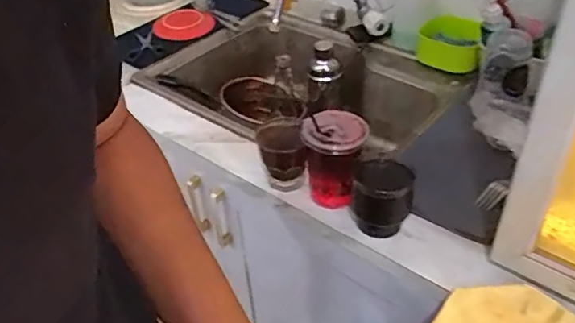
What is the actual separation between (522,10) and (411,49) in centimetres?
21.3

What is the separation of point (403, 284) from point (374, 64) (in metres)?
0.531

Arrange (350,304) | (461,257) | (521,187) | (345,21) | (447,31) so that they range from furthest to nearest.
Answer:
(345,21) > (447,31) > (350,304) > (461,257) > (521,187)

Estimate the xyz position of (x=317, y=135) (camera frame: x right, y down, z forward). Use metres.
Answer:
(0.038, -0.034, 0.663)

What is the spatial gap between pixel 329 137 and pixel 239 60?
619mm

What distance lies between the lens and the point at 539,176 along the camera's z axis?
0.534 meters

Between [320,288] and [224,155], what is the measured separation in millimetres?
258

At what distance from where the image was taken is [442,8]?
3.331ft

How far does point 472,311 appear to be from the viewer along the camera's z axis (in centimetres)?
59.8

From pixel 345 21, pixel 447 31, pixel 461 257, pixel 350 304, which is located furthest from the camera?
pixel 345 21

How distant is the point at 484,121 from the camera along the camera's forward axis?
836 millimetres

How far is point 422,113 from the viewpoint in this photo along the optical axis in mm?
915

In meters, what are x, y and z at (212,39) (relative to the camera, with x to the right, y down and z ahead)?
(-0.173, -0.278, 1.150)

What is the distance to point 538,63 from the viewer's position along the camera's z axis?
2.839 ft

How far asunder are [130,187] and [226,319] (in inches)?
4.73

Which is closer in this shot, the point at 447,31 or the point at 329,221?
the point at 329,221

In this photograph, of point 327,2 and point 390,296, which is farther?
point 327,2

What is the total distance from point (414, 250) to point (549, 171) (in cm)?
21.3

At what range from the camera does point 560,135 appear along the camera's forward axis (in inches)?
19.21

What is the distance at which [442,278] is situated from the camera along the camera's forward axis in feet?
2.116

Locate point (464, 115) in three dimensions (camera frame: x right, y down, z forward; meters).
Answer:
(0.286, -0.075, 0.843)

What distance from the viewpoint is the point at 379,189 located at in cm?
64.0

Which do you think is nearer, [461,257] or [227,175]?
[461,257]
